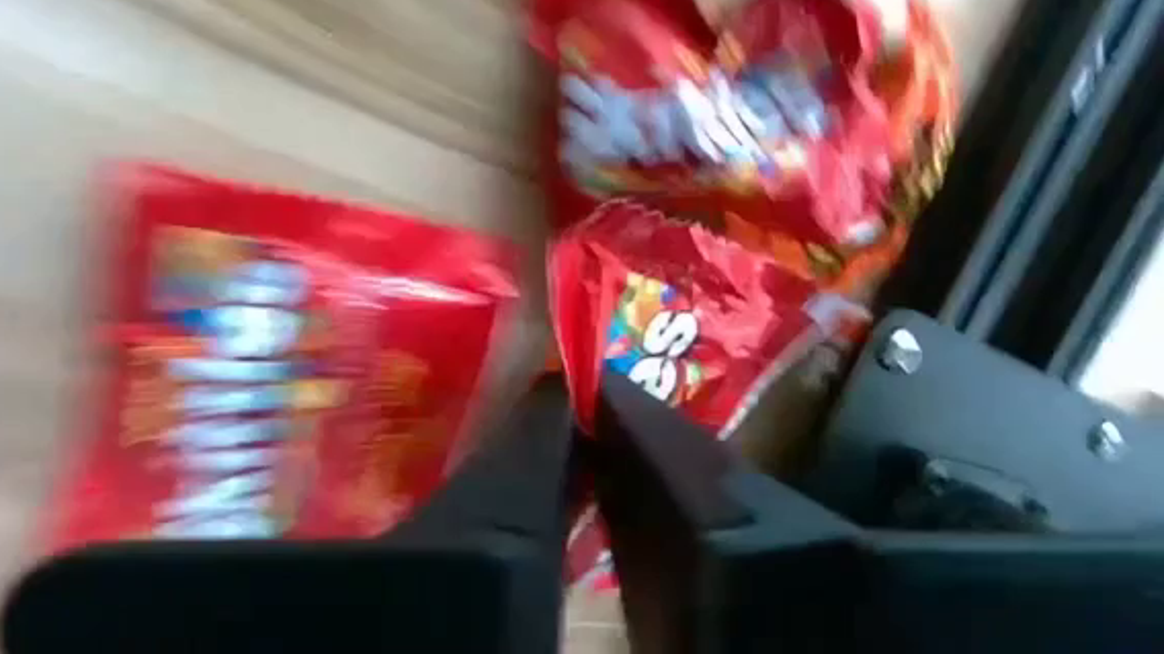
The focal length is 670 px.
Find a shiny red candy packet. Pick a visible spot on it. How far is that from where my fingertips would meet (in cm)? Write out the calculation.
Where the fingertips would meet: at (589, 398), depth ≈ 10.9 cm
Shiny red candy packet: at (300, 322), depth ≈ 11.1 cm
Ahead = object depth - fingertip depth = 11.1 - 10.9 = 0.2 cm
Right of the fingertips ≈ -4.8 cm
Down from the fingertips ≈ -1.2 cm
Total distance = √(ahead² + right² + down²) = √(0.2² + (-4.8)² + (-1.2)²) = 5.0 cm
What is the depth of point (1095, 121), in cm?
17.1
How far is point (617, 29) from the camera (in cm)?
11.2
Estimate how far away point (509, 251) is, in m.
0.139
